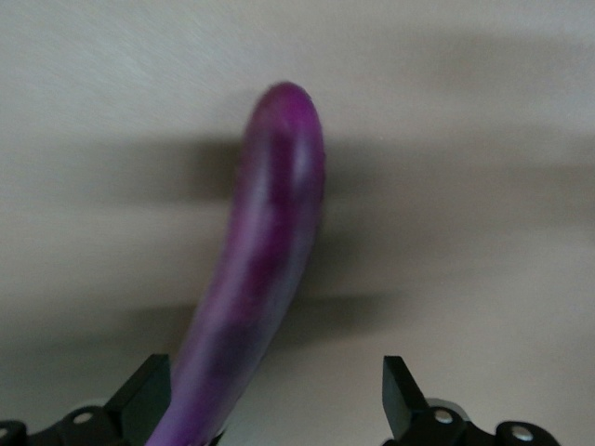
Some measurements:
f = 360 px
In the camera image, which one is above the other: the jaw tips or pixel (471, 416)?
the jaw tips
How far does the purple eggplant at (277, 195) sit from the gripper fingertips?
about 0.077m
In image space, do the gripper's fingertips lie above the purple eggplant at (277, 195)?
no
